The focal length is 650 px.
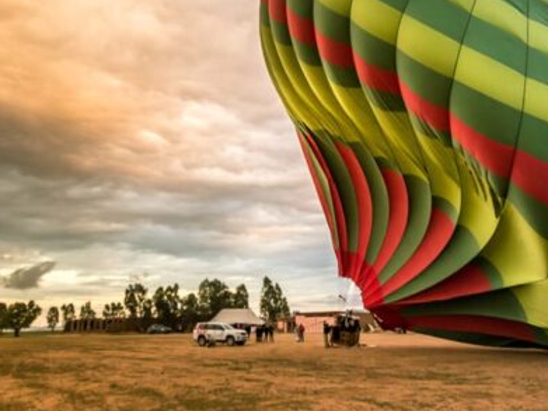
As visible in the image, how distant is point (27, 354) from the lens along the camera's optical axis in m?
32.4

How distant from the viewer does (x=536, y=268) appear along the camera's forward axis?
1889 centimetres

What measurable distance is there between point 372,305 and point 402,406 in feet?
42.0

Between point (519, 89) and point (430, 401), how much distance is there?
8.34 m

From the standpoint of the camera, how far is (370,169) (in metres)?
23.8

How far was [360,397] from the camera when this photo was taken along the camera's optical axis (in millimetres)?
14045

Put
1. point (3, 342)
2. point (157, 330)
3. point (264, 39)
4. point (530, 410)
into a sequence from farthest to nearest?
point (157, 330) → point (3, 342) → point (264, 39) → point (530, 410)

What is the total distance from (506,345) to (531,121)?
10.4 metres

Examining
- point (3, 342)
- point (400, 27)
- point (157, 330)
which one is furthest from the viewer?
point (157, 330)

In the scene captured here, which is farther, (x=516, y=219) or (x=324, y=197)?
(x=324, y=197)

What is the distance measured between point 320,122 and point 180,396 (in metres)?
12.8

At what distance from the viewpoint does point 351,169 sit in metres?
24.9

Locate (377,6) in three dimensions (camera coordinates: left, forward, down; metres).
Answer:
(-3.04, 18.50, -5.85)

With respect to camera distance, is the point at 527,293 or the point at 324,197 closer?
the point at 527,293

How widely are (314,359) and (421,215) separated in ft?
21.5

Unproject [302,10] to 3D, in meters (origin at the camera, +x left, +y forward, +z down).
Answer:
(-0.95, 21.08, -6.53)

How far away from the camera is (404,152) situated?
21178mm

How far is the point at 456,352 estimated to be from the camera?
26.0m

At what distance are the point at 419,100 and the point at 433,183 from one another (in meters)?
4.27

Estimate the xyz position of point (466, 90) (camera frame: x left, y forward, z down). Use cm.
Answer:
(-506, 1707, -309)

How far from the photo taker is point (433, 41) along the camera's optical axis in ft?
57.3

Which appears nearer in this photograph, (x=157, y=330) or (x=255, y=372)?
(x=255, y=372)

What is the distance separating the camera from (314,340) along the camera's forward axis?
43.2 m
